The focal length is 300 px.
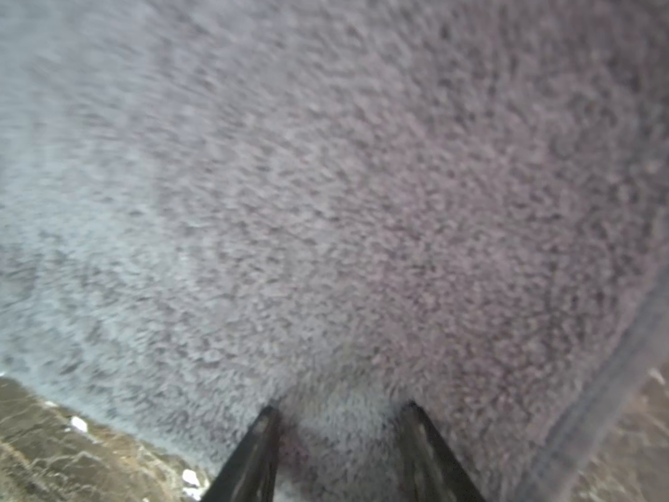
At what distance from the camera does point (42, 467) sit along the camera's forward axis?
0.536ft

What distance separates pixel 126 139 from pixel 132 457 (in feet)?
0.471

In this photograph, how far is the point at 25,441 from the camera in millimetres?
163

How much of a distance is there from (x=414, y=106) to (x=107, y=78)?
83 millimetres

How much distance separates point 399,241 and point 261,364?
0.178ft

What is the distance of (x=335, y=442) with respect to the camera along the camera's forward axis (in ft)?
0.299

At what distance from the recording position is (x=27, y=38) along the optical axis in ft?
0.282

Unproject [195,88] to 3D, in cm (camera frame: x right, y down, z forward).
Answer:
(-3.6, -3.9, 7.8)

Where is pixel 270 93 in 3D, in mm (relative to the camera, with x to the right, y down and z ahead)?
(-16, -37, 76)

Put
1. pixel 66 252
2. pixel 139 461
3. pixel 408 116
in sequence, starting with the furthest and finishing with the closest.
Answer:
1. pixel 139 461
2. pixel 66 252
3. pixel 408 116

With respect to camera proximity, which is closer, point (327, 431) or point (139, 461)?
point (327, 431)

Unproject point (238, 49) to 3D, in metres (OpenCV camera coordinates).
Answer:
(-0.024, -0.047, 0.074)

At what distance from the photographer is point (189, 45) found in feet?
0.249

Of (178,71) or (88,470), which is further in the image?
(88,470)

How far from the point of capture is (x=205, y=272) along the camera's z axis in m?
0.088

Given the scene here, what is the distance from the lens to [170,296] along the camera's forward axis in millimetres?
91

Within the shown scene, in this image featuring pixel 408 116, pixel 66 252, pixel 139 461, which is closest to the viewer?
pixel 408 116

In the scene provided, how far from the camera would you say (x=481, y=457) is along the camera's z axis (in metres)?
0.085

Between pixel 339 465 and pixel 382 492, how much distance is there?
0.016 m

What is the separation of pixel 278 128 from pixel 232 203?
0.023 m

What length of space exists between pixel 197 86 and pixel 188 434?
0.332 ft

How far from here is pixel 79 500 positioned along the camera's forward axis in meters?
0.161

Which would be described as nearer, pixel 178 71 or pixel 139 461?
pixel 178 71
